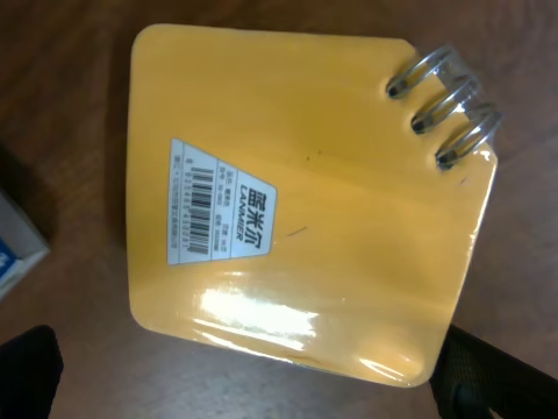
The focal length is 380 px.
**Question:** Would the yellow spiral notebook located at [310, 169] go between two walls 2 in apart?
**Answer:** No.

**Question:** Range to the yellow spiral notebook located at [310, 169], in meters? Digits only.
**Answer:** 0.081

